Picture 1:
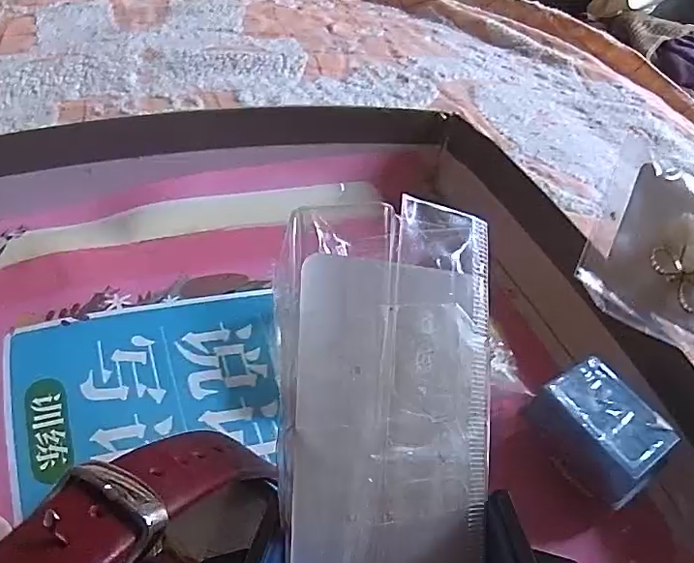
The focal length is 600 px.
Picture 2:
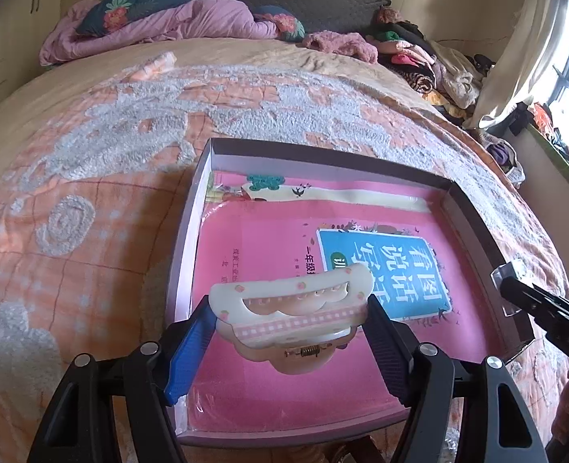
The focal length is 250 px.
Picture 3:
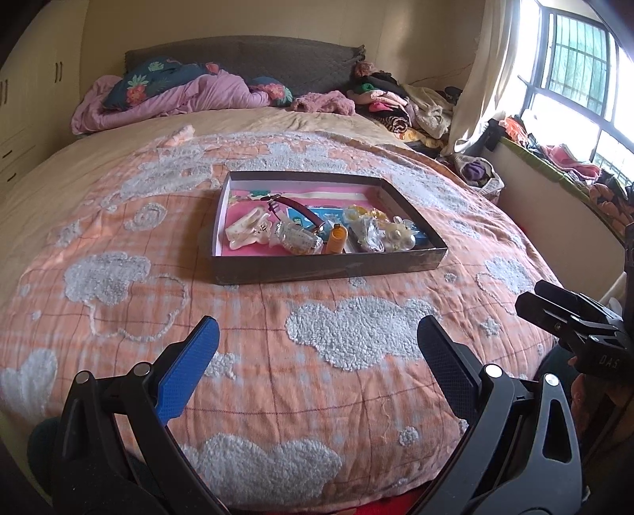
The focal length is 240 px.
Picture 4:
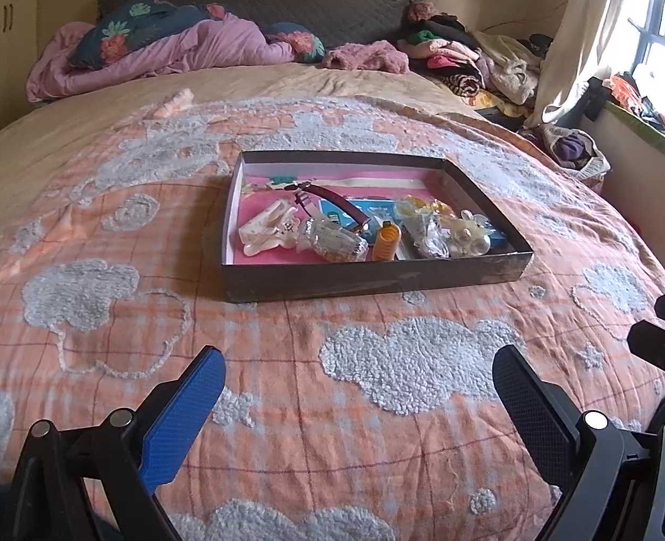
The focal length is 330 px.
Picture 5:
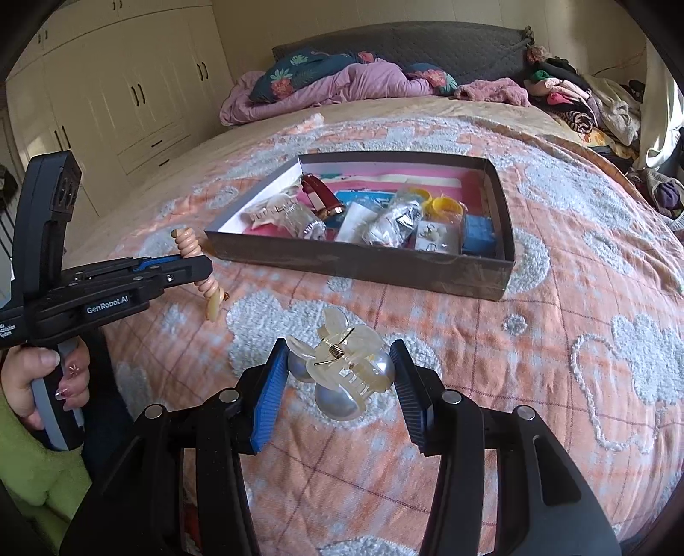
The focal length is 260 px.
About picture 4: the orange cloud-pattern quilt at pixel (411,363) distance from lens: 242 mm
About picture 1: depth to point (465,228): 118 mm
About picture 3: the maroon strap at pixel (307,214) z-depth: 312 mm
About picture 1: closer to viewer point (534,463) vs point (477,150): point (534,463)
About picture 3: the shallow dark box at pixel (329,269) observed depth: 271 mm
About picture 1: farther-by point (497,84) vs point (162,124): 213 mm
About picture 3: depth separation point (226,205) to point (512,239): 69 mm
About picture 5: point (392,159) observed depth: 351 mm
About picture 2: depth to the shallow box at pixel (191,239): 160 mm
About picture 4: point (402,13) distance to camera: 1592 mm
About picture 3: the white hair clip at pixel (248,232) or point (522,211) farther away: point (522,211)
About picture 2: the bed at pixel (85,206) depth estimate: 172 mm
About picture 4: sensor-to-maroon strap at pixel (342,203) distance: 317 mm
